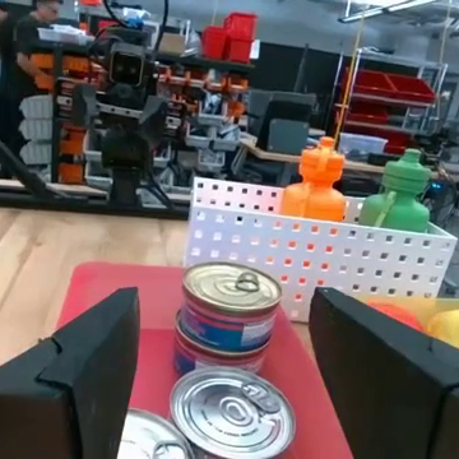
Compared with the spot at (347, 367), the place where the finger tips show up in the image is higher.
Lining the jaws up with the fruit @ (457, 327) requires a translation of 22.2 cm to the right and 14.3 cm down.
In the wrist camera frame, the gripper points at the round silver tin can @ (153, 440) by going down.
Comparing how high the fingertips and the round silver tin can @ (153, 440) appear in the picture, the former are higher.
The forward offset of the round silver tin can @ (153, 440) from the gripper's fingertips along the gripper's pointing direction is 9.6 cm.
